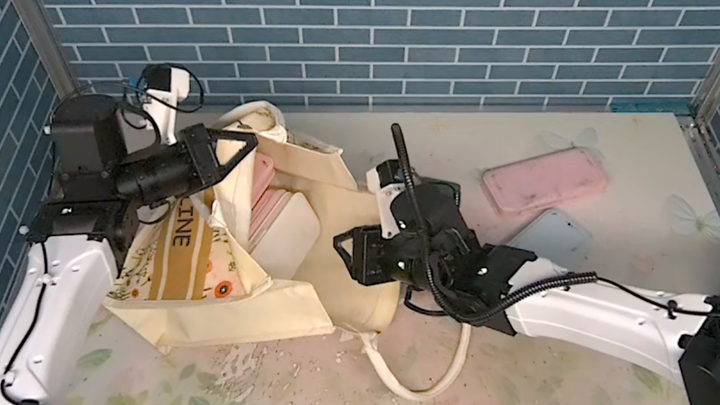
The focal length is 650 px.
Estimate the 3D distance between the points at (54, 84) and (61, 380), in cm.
83.3
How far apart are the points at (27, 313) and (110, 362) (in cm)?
46.7
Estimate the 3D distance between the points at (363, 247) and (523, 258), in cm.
19.5
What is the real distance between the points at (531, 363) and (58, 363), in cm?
65.2
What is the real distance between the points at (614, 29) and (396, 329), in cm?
64.2
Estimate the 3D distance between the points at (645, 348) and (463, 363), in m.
0.42
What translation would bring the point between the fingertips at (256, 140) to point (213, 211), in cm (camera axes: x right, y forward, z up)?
-3.9, -5.0, -8.1
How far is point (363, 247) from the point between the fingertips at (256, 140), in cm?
18.0
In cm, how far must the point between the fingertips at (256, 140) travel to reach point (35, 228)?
27.0
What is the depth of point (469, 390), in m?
0.90
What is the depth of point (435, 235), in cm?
65.7
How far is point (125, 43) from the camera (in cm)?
115.4
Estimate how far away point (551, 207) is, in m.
1.08
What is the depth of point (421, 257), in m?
0.68
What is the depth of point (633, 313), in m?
0.53
